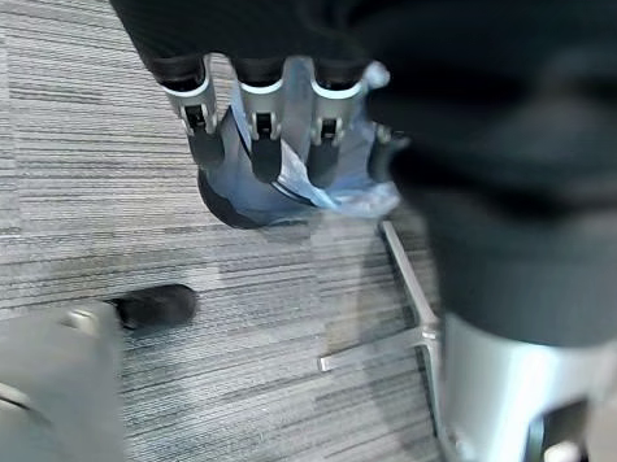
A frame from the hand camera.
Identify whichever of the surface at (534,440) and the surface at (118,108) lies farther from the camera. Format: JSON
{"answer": "surface at (118,108)"}

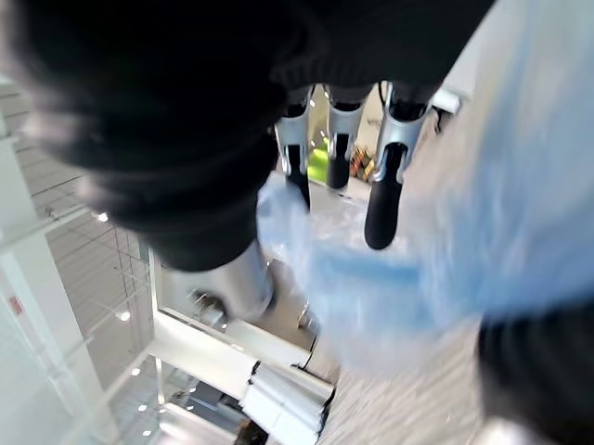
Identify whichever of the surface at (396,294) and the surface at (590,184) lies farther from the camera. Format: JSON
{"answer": "surface at (396,294)"}

